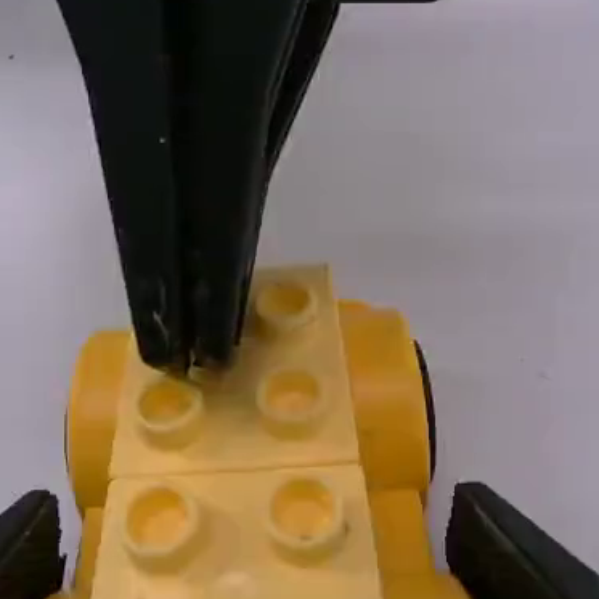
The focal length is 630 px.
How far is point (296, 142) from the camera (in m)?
0.208
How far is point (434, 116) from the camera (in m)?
0.212
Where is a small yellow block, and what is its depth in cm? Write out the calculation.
Location: (232, 570)
Endpoints: (98, 568), (376, 568)
Span in pixels = 376 − 98 = 278 px
Actual span ≈ 3.1 cm
Depth = focal length × actual span / span in pixels = 630 × 3.1 / 278 = 7.0 cm
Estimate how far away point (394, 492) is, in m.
0.095
